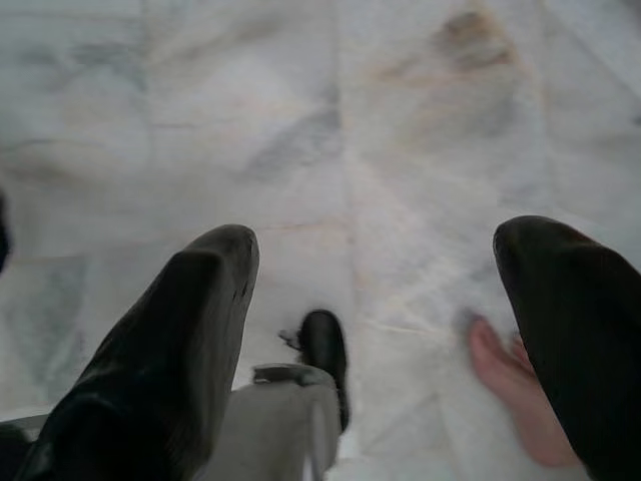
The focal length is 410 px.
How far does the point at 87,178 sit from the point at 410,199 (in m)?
0.583

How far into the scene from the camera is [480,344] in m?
0.618

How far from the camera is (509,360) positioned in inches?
23.49

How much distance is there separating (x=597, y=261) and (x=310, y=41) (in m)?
0.644

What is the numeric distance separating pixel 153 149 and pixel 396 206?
1.347ft

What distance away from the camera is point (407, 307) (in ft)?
2.081

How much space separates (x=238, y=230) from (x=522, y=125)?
666 millimetres

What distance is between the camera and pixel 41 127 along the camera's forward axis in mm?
774

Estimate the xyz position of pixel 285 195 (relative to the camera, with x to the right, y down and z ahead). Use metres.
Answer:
(-0.054, -0.062, 0.639)

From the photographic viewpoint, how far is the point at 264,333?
0.639 m

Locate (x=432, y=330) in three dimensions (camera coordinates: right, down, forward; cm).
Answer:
(17.6, 15.0, 63.3)

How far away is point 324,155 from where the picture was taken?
0.638m

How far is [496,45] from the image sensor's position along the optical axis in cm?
63.6

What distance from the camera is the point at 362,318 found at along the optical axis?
25.10 inches

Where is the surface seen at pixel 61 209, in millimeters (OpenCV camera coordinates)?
(-487, -47, 758)

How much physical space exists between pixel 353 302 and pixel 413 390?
169 millimetres

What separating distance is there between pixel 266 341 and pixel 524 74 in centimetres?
58.9

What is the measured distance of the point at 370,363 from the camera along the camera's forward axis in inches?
25.18
